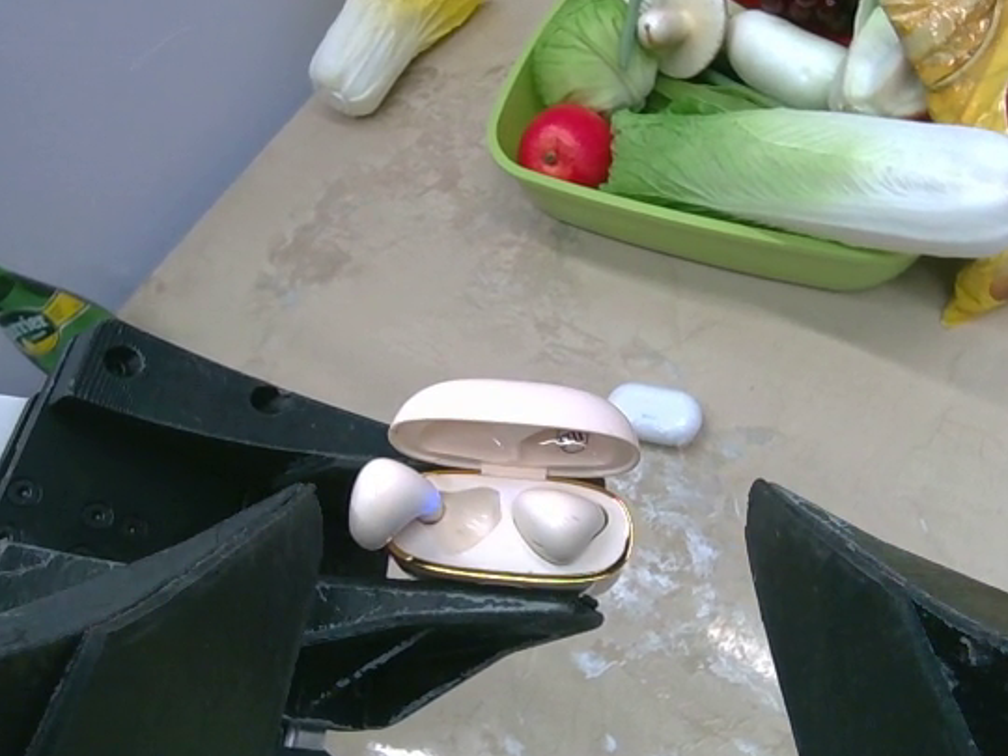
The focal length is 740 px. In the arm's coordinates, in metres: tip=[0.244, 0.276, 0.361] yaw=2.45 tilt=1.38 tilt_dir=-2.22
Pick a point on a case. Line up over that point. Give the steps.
Case: at (486, 574)
Going straight down, the gripper lands at: (534, 504)
Gap right in the image ≈ -0.011 m
Gap up in the image ≈ -0.012 m
Image right, in the arm's axes = (cos(yaw), sin(yaw)) = (cos(2.45), sin(2.45)) = (-0.770, 0.638)
Image up, in the arm's axes = (-sin(yaw), cos(yaw)) = (-0.638, -0.770)
Move = gap right × image right + gap up × image up = -0.011 × (-0.770, 0.638) + (-0.012) × (-0.638, -0.770) = (0.016, 0.002) m
Goal = tip + move = (0.244, 0.276) + (0.016, 0.002) = (0.260, 0.278) m
Distance to move = √(0.016² + 0.002²) = 0.016 m
Lined up before the move (within 0.02 m)? 0.016 < 0.02, so yes
